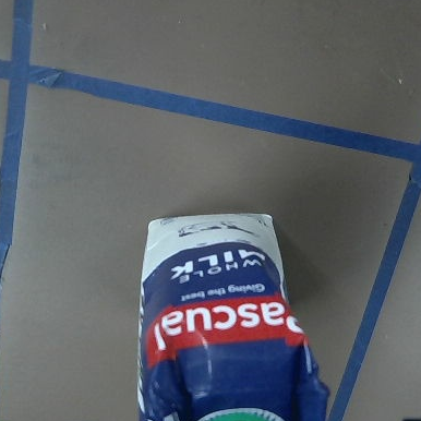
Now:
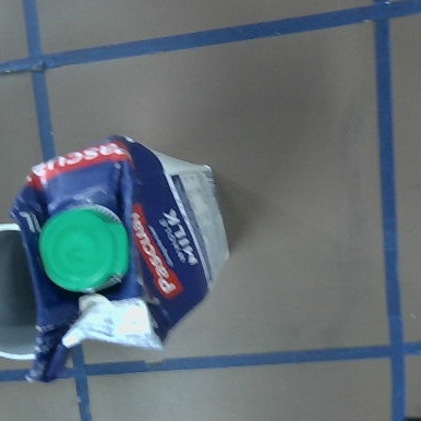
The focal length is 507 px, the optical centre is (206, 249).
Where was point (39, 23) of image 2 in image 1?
out of view
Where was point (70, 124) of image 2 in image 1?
out of view
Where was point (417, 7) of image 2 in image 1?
out of view
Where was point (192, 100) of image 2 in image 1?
out of view
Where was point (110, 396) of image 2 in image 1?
out of view
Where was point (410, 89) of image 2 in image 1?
out of view
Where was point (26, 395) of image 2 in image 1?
out of view
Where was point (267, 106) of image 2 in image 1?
out of view
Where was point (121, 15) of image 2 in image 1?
out of view
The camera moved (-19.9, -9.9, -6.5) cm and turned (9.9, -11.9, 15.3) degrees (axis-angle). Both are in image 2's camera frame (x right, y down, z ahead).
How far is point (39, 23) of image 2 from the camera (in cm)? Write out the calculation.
Same point in image 1: out of view, so can't triangulate
Depth by eye ~ 36.3 cm
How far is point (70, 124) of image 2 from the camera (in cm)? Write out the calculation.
Same point in image 1: out of view, so can't triangulate
Depth by eye ~ 37.3 cm
